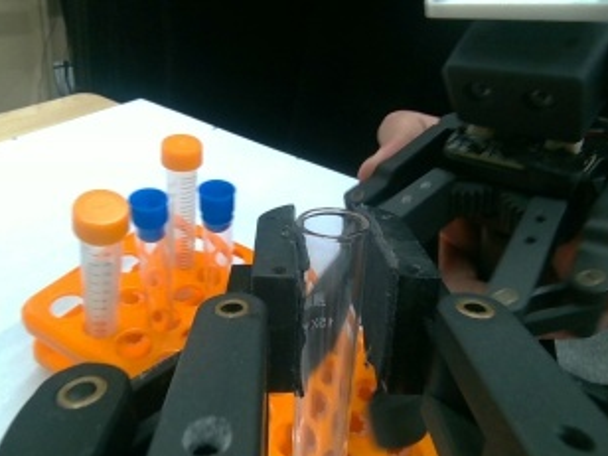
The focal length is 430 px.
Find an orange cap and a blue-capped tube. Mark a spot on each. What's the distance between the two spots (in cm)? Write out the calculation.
Orange cap: at (99, 206), depth ≈ 16.0 cm
Blue-capped tube: at (147, 200), depth ≈ 17.6 cm
Gap in the image plane ≈ 1.3 cm
Depth gap = 17.6 - 16.0 = 1.6 cm
Distance = √(gap in the image plane² + depth gap²) = √(1.3² + 1.6²) = 2.1 cm
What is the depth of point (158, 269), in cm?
20.7
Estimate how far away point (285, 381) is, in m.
0.082
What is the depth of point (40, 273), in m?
0.301
